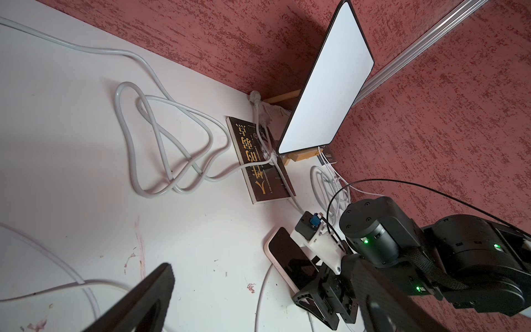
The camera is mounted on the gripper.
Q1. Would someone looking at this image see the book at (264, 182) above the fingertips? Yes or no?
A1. Yes

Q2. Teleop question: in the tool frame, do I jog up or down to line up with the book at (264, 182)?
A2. Down

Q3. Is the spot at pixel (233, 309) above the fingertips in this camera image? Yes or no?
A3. No

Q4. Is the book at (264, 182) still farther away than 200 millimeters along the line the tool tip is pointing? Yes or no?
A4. Yes

